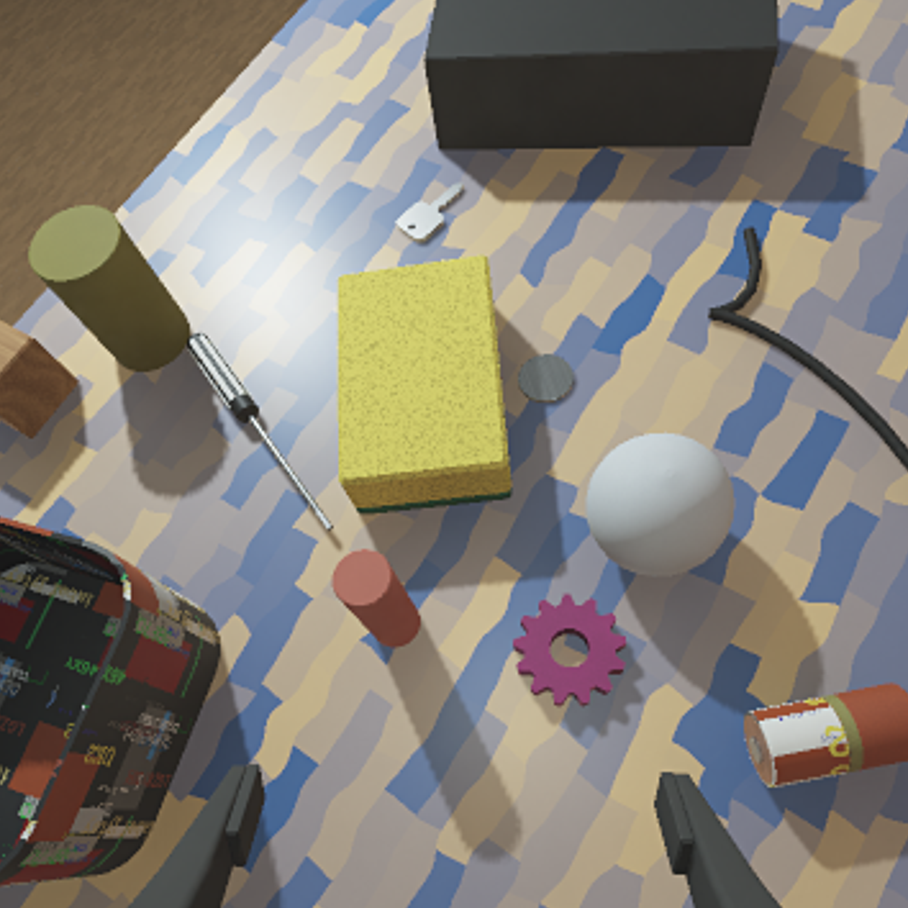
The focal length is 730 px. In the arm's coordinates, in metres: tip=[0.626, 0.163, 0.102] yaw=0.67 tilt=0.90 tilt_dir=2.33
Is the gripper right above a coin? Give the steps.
Coin: pixel (545, 378)
Spot straight below the gripper: (500, 803)
Gap right in the picture ≈ 0.021 m
Gap up in the picture ≈ 0.181 m
Picture right, in the arm's axes = (cos(yaw), sin(yaw)) = (cos(0.67), sin(0.67)) = (0.784, 0.621)
Picture up, in the arm's axes = (-sin(yaw), cos(yaw)) = (-0.621, 0.784)
Move = gap right · picture right + gap up · picture up = 0.021 · (0.784, 0.621) + 0.181 · (-0.621, 0.784) = (-0.096, 0.155) m
Goal = tip + move = (0.626, 0.163) + (-0.096, 0.155) = (0.530, 0.318) m
Distance to move = √((-0.096)² + 0.155²) = 0.182 m
Lined up (within 0.02 m)? 0.182 ≥ 0.02, so no
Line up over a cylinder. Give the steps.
Cylinder: pixel (375, 598)
Spot straight below the gripper: (500, 803)
Gap right in the picture ≈ -0.036 m
Gap up in the picture ≈ 0.062 m
Picture right, in the arm's axes = (cos(yaw), sin(yaw)) = (cos(0.67), sin(0.67)) = (0.784, 0.621)
Picture up, in the arm's axes = (-sin(yaw), cos(yaw)) = (-0.621, 0.784)
Move = gap right · picture right + gap up · picture up = -0.036 · (0.784, 0.621) + 0.062 · (-0.621, 0.784) = (-0.067, 0.026) m
Goal = tip + move = (0.626, 0.163) + (-0.067, 0.026) = (0.559, 0.189) m
Distance to move = √((-0.067)² + 0.026²) = 0.072 m
Lined up before the move (within 0.02 m)? 0.072 ≥ 0.02, so no
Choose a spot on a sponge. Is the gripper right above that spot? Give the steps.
Sponge: pixel (419, 388)
Spot straight below the gripper: (500, 803)
Gap right in the picture ≈ -0.030 m
Gap up in the picture ≈ 0.159 m
Picture right, in the arm's axes = (cos(yaw), sin(yaw)) = (cos(0.67), sin(0.67)) = (0.784, 0.621)
Picture up, in the arm's axes = (-sin(yaw), cos(yaw)) = (-0.621, 0.784)
Move = gap right · picture right + gap up · picture up = -0.030 · (0.784, 0.621) + 0.159 · (-0.621, 0.784) = (-0.122, 0.106) m
Goal = tip + move = (0.626, 0.163) + (-0.122, 0.106) = (0.504, 0.269) m
Distance to move = √((-0.122)² + 0.106²) = 0.162 m
Lined up (within 0.02 m)? 0.162 ≥ 0.02, so no
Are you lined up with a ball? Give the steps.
Ball: pixel (660, 504)
Spot straight below the gripper: (500, 803)
Gap right in the picture ≈ 0.058 m
Gap up in the picture ≈ 0.096 m
Picture right, in the arm's axes = (cos(yaw), sin(yaw)) = (cos(0.67), sin(0.67)) = (0.784, 0.621)
Picture up, in the arm's axes = (-sin(yaw), cos(yaw)) = (-0.621, 0.784)
Move = gap right · picture right + gap up · picture up = 0.058 · (0.784, 0.621) + 0.096 · (-0.621, 0.784) = (-0.014, 0.111) m
Goal = tip + move = (0.626, 0.163) + (-0.014, 0.111) = (0.612, 0.274) m
Distance to move = √((-0.014)² + 0.111²) = 0.112 m
Lined up (within 0.02 m)? 0.112 ≥ 0.02, so no
